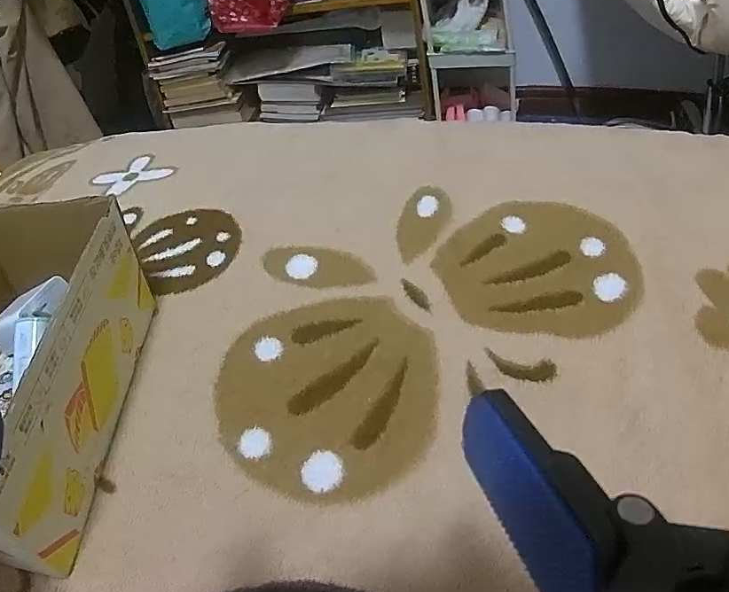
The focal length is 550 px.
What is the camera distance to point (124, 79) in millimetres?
1275

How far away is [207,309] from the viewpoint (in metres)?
0.413

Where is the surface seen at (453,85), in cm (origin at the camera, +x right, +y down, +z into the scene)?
(23.6, -50.1, 126.0)

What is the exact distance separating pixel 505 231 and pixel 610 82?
1219mm

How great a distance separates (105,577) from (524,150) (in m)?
0.518

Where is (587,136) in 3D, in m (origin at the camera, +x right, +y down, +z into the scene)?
(0.253, -0.164, 0.551)

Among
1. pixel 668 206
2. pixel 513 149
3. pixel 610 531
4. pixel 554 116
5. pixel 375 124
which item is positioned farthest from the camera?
pixel 554 116

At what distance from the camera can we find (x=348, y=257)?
44.2 cm

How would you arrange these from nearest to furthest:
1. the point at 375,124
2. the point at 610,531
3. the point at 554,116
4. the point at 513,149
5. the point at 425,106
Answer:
the point at 610,531 < the point at 513,149 < the point at 375,124 < the point at 425,106 < the point at 554,116

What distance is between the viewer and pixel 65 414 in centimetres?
27.3

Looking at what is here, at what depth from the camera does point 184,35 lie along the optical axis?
1.112m

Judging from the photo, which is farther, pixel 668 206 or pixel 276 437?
pixel 668 206

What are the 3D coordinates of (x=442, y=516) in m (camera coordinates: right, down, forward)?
(0.047, 0.120, 0.283)

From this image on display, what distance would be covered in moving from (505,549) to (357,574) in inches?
3.06

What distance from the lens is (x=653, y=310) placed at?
35.5 cm

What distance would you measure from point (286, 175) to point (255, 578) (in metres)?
0.392

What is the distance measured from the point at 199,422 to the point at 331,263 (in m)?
0.167

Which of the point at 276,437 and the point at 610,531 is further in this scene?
the point at 276,437

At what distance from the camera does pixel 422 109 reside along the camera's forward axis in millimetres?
1259

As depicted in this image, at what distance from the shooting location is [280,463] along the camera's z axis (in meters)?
0.317

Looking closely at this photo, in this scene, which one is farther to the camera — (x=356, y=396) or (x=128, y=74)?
(x=128, y=74)

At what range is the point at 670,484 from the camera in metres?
0.268

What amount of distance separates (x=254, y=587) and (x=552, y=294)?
0.900 ft
